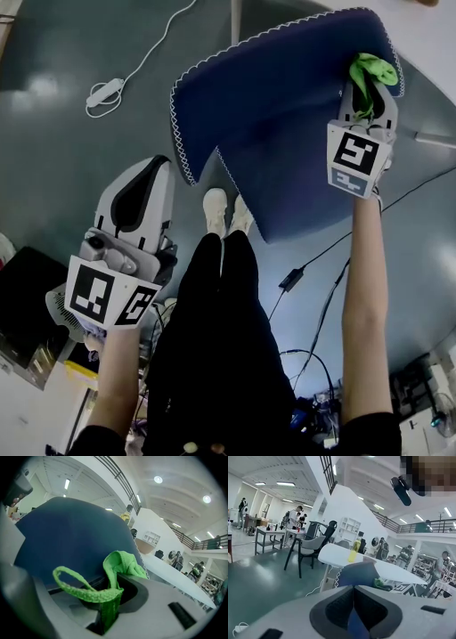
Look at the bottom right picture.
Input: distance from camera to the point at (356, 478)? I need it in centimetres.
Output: 475.0
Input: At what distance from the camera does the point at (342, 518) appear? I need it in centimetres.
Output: 369.3
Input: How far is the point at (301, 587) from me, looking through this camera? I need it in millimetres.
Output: 1003
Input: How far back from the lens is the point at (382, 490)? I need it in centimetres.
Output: 477.9
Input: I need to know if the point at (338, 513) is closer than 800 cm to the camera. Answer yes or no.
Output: yes
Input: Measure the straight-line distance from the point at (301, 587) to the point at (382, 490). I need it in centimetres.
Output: 748.0
